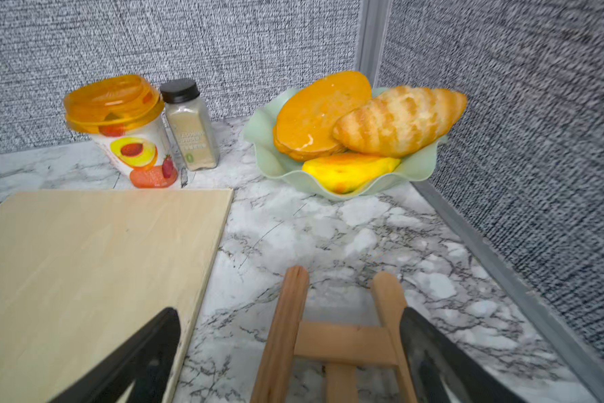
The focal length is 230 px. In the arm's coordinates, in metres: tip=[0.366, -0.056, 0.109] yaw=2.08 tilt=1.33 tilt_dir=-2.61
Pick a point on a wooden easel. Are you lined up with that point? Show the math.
Wooden easel: at (349, 347)
Going straight down, the gripper lands at: (298, 386)
Gap right in the image ≈ 0.034 m
Gap up in the image ≈ 0.014 m
Image right, in the arm's axes = (cos(yaw), sin(yaw)) = (cos(2.08), sin(2.08)) = (-0.487, 0.873)
Image up, in the arm's axes = (-sin(yaw), cos(yaw)) = (-0.873, -0.487)
Move = gap right × image right + gap up × image up = 0.034 × (-0.487, 0.873) + 0.014 × (-0.873, -0.487) = (-0.029, 0.023) m
Goal = tip + move = (0.366, -0.056) + (-0.029, 0.023) = (0.337, -0.033) m
Distance to move = √((-0.029)² + 0.023²) = 0.037 m
Lined up (within 0.02 m)? 0.037 ≥ 0.02, so no
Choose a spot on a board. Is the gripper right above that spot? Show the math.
Board: at (84, 260)
Going straight down, the gripper lands at: (298, 386)
Gap right in the image ≈ -0.220 m
Gap up in the image ≈ 0.096 m
Image right, in the arm's axes = (cos(yaw), sin(yaw)) = (cos(2.08), sin(2.08)) = (-0.487, 0.873)
Image up, in the arm's axes = (-sin(yaw), cos(yaw)) = (-0.873, -0.487)
Move = gap right × image right + gap up × image up = -0.220 × (-0.487, 0.873) + 0.096 × (-0.873, -0.487) = (0.023, -0.239) m
Goal = tip + move = (0.366, -0.056) + (0.023, -0.239) = (0.389, -0.295) m
Distance to move = √(0.023² + (-0.239)²) = 0.240 m
Lined up (within 0.02 m)? 0.240 ≥ 0.02, so no
